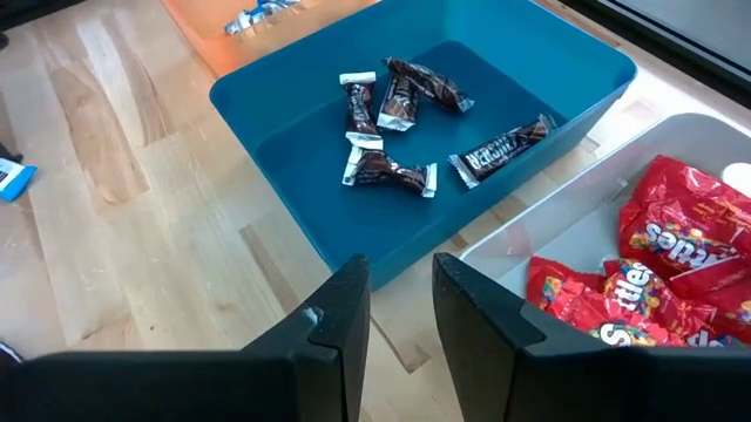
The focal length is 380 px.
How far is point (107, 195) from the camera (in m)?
0.313
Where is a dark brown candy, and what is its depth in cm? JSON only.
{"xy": [431, 82], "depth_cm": 31.9}
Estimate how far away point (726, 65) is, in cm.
32.4
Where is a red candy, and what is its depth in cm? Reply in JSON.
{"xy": [684, 215], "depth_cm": 23.1}
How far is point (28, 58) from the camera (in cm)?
41.3
